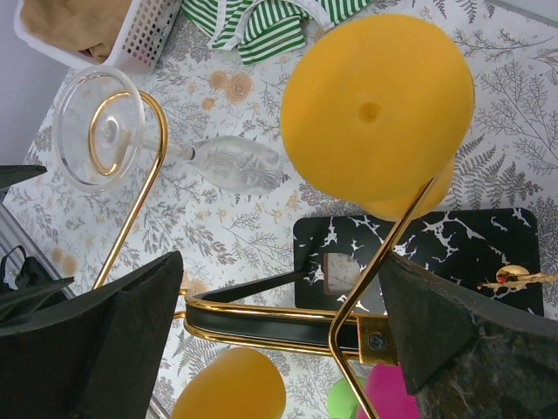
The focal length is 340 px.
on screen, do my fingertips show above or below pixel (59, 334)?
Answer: In the photo, the fingertips are above pixel (59, 334).
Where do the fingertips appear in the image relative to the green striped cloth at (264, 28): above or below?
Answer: The fingertips appear below the green striped cloth at (264, 28) in the image.
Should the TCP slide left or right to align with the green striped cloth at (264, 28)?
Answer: Aligning the TCP with the green striped cloth at (264, 28) requires a shift to the left.
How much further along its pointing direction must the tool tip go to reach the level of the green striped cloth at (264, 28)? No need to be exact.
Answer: The fingertips would draw even with the green striped cloth at (264, 28) after a forward move of 41 centimetres.
